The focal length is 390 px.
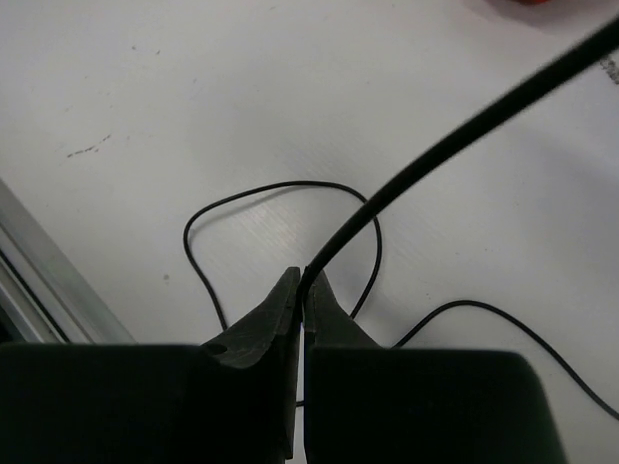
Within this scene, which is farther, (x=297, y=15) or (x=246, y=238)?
(x=297, y=15)

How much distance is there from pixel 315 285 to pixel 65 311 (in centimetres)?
25.3

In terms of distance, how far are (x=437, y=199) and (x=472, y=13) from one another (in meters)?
0.169

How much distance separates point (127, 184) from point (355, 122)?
0.188 meters

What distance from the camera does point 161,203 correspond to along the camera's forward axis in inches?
12.06

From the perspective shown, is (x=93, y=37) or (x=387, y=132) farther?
(x=93, y=37)

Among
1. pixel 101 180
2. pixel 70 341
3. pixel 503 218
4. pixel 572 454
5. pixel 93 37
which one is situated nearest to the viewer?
pixel 572 454

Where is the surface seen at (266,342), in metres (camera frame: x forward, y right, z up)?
(0.080, -0.009, -0.022)

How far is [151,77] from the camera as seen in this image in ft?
1.130

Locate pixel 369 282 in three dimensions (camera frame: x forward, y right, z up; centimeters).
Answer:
(26.4, 4.0, -3.4)

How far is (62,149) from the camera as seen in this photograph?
0.336 m

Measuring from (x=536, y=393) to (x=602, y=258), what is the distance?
0.275 meters

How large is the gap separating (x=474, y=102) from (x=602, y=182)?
0.104m

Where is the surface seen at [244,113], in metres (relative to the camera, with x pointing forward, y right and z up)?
(0.319, -0.053, 0.096)

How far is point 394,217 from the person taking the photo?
27.5cm

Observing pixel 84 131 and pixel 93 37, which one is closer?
pixel 84 131

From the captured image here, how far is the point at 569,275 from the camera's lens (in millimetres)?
247

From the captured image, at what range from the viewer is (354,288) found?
0.265 metres

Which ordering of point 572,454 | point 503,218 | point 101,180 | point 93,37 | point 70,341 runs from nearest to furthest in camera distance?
point 572,454
point 503,218
point 70,341
point 101,180
point 93,37

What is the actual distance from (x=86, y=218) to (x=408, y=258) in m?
0.250

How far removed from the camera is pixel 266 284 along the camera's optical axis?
0.902 ft

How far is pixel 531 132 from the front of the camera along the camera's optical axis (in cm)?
27.9

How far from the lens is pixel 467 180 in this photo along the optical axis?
0.275 meters
